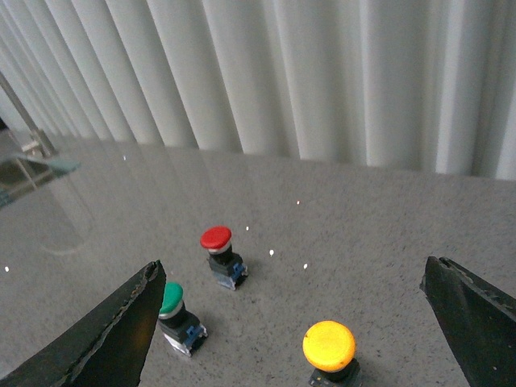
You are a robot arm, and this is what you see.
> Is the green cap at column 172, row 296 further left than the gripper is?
yep
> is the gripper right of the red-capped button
yep
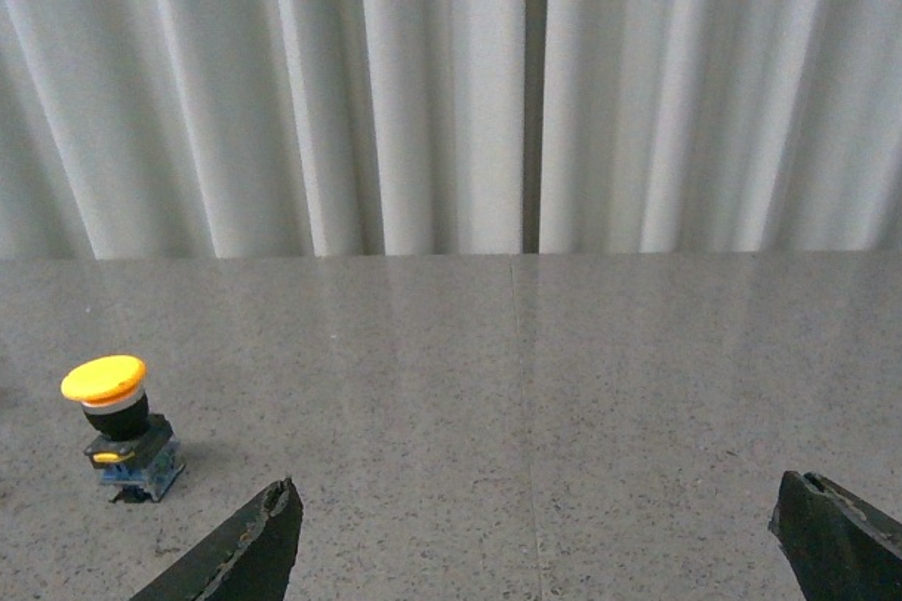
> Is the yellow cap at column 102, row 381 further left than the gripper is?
yep
